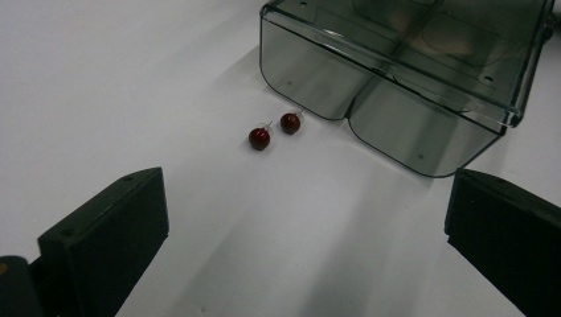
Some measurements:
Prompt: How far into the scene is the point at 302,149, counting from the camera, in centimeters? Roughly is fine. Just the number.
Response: 16

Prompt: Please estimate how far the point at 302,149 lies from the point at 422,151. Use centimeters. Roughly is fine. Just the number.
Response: 6

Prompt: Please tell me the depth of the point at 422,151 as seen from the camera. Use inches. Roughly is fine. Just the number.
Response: 5

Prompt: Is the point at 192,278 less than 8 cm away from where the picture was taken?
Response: no

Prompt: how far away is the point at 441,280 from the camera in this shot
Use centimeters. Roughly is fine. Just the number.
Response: 12

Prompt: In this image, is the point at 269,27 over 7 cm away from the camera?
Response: yes

